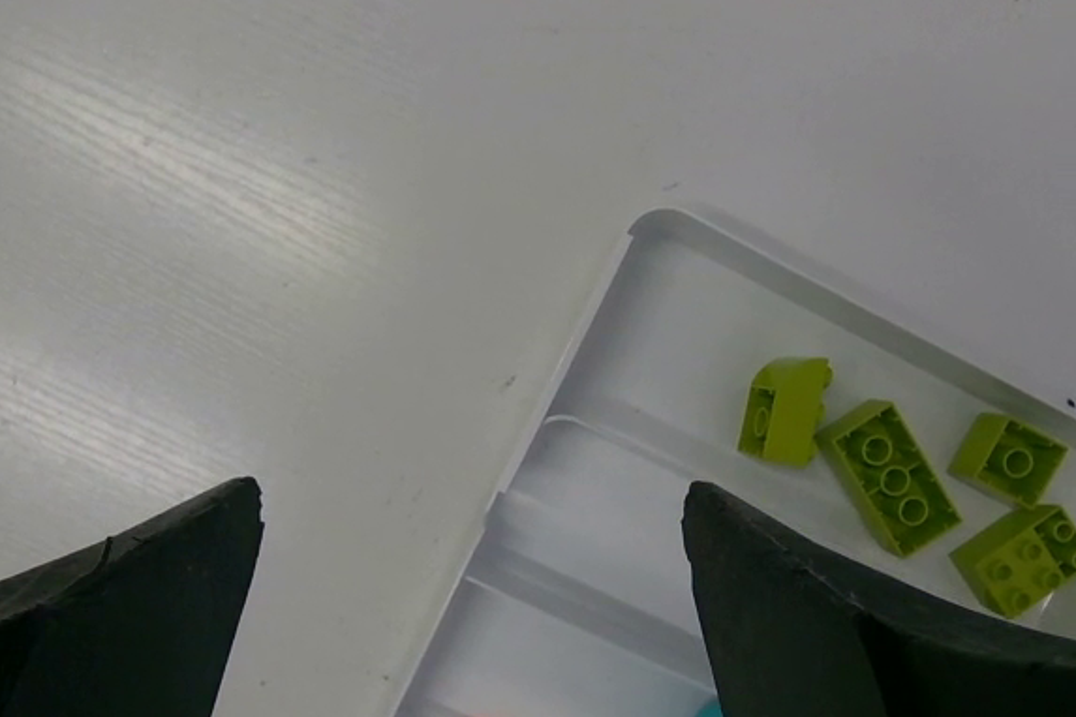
Prompt: What length does the lime-green plastic brick at (879, 464) have? Roughly is fine.
Response: I'd guess 7 centimetres.

Prompt: Planning a pinch grasp on the lime-green plastic brick at (879, 464): how wide is it? Roughly is fine.
Response: I'd estimate 4 centimetres.

Prompt: Measure the straight-line distance from the long white plastic tray at (566, 642) to the lime-green plastic brick at (879, 464). Roughly is fine.
Response: I'd say 16 centimetres.

